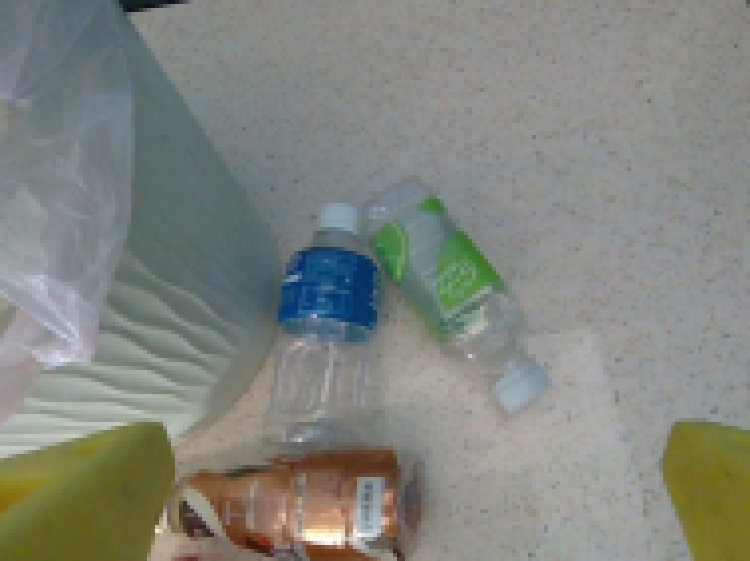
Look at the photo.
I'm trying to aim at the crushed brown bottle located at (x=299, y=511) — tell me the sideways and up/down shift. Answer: 5.9 centimetres left, 16.0 centimetres down
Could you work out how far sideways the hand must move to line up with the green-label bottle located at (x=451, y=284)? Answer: 2.3 centimetres right
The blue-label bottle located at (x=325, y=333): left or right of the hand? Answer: left
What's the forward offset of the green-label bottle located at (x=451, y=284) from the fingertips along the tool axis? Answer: ~19.3 centimetres
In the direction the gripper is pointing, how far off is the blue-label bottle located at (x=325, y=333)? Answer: ~17.9 centimetres
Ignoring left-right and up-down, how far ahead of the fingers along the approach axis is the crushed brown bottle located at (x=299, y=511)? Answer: ~10.6 centimetres
